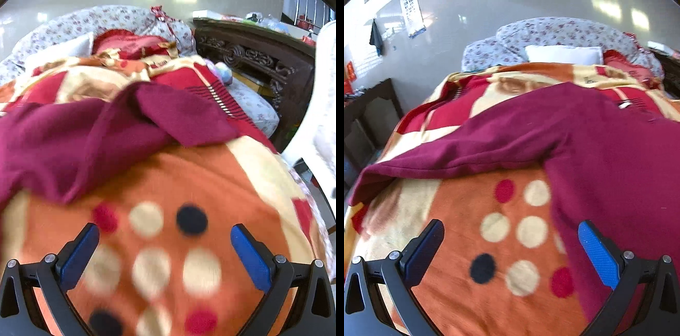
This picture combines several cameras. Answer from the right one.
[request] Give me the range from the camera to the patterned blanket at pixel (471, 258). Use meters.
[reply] I'd say 0.141 meters.
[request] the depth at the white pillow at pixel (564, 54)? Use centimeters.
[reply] I'd estimate 61.2 centimeters.
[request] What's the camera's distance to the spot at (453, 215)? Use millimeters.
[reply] I'd say 175 millimeters.
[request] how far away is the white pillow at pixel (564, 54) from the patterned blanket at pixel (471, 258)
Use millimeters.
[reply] It's about 862 millimeters.
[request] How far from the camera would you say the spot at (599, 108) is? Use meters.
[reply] 0.231 meters, roughly.
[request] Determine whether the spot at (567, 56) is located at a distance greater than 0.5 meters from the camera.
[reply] Yep
